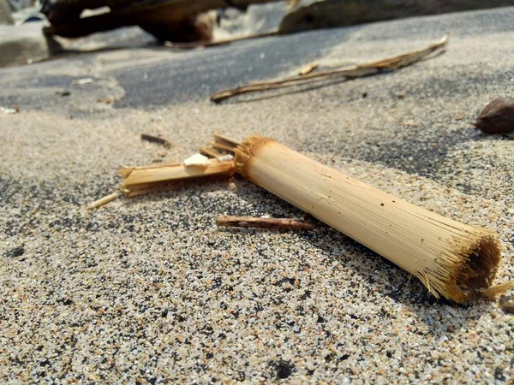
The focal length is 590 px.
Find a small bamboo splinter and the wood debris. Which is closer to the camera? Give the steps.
Small bamboo splinter: at (265, 223), depth ~ 21.8 cm
Wood debris: at (337, 74), depth ~ 35.2 cm
Depths: 21.8 < 35.2
Answer: small bamboo splinter
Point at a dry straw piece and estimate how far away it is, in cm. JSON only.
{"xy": [377, 220], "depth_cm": 19.3}
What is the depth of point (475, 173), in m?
0.229
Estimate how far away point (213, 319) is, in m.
0.184
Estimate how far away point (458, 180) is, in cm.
22.7
